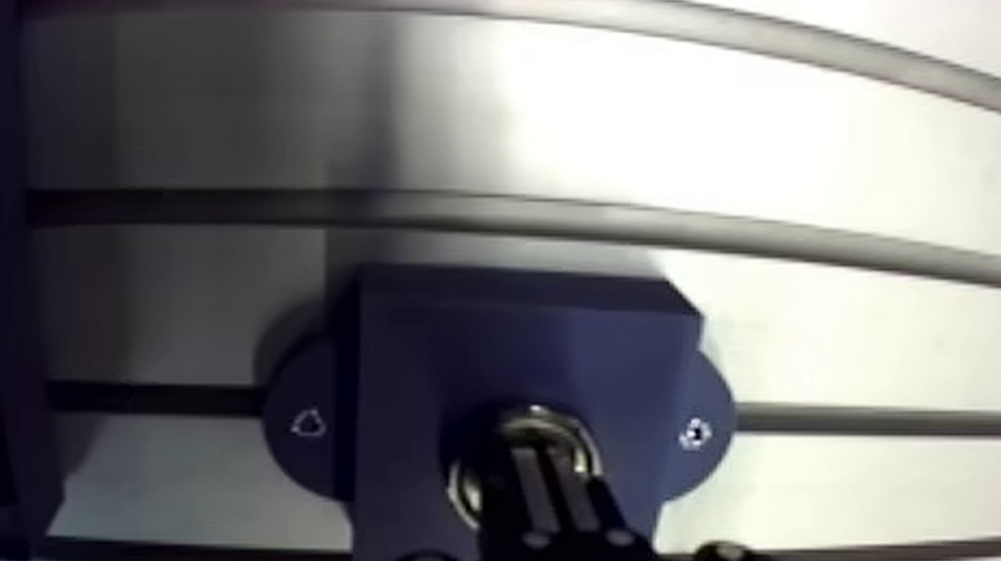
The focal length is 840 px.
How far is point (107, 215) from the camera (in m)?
0.187
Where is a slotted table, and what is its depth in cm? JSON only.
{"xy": [908, 248], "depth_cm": 19.3}
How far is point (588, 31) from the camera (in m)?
0.165
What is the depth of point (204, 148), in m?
0.176
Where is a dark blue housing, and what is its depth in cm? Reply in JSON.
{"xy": [529, 334], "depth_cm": 17.2}
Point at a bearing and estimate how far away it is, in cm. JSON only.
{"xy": [475, 468], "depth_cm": 18.1}
